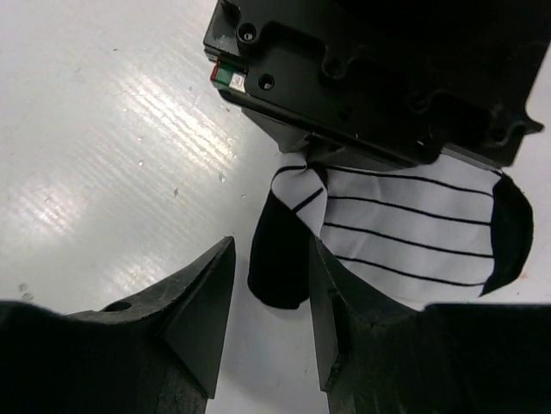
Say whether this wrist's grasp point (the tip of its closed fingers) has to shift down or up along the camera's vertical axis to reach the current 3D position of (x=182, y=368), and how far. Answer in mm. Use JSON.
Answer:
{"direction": "down", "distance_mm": 19}

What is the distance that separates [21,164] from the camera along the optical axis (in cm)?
16.2

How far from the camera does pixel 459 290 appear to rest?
185 millimetres

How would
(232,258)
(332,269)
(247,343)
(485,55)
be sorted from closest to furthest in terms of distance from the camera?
(485,55)
(332,269)
(232,258)
(247,343)

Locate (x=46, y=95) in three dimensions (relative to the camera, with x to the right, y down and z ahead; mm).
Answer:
(-117, -55, 167)

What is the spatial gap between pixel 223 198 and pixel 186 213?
20 millimetres

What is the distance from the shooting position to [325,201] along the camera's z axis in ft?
0.544

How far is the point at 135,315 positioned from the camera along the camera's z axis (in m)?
0.068

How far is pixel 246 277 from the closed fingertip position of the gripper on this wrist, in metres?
0.033

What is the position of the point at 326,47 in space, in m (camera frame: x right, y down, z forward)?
(0.010, -0.035, 0.075)

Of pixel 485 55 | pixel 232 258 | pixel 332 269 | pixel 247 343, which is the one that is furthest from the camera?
pixel 247 343

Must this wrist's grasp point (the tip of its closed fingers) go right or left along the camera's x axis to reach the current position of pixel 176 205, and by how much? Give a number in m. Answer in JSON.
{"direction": "left", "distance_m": 0.048}

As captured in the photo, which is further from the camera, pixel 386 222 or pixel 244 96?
pixel 386 222

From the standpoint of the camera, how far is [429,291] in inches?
7.26

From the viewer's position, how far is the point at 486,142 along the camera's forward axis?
7.8cm

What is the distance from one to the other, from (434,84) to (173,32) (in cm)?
15.2

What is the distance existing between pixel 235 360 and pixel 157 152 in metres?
0.112

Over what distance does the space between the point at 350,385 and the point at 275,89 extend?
0.214 ft

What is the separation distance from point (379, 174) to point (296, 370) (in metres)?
0.111

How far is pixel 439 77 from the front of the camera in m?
0.075

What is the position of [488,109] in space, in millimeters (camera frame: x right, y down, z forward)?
(47, -22, 76)

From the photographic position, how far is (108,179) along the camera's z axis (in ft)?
0.549

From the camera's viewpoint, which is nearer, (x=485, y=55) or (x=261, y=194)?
(x=485, y=55)

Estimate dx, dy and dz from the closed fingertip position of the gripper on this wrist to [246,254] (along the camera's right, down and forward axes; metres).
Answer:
(-0.013, 0.006, 0.025)

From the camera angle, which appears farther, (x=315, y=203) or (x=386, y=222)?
(x=386, y=222)

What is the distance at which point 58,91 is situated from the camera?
0.549 ft
